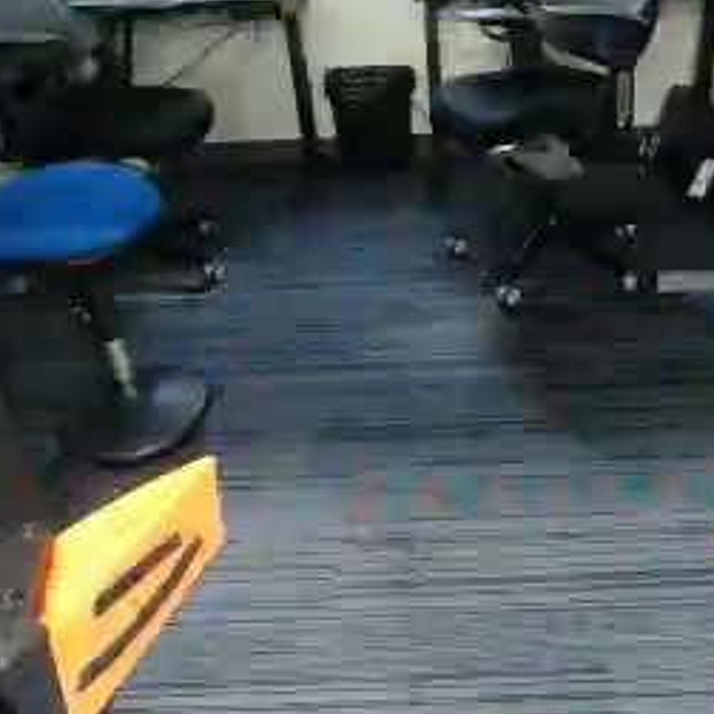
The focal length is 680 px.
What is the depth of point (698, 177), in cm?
245.8
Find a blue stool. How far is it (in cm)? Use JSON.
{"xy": [49, 223], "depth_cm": 116.5}
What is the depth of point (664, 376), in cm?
163.1
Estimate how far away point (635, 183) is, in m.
2.683
